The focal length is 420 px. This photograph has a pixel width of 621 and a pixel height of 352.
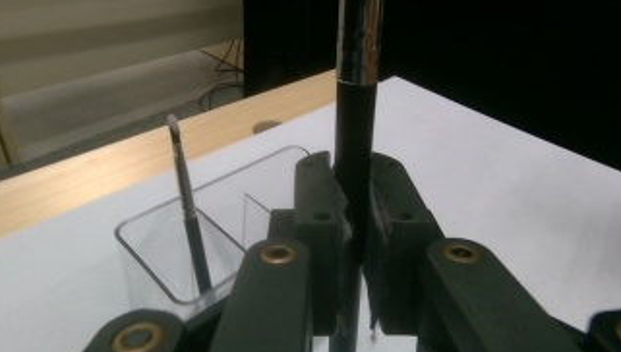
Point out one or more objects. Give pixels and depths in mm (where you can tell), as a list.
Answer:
- brush handle (353,132)
- organizer (177,242): 230 mm

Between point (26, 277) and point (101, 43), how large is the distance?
131.4cm

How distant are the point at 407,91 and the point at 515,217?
0.875ft

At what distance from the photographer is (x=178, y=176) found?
0.702ft

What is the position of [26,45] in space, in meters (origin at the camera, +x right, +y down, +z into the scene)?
(-0.840, -0.386, 1.209)

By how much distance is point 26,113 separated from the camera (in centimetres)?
147.9

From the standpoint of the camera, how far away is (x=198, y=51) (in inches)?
81.19

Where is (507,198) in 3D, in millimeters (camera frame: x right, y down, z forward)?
(204, 23, 435)

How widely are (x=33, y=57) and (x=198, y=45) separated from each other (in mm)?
628

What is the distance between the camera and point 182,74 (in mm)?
1941

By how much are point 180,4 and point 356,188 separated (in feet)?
5.523

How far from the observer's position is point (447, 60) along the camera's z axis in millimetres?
1124

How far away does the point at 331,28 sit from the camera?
1.405m

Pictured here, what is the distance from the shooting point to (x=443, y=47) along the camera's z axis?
111.9 cm

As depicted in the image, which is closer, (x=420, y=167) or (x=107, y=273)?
(x=107, y=273)

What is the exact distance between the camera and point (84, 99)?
5.346 feet

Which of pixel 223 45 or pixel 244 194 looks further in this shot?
pixel 223 45

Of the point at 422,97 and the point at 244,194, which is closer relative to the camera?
the point at 244,194
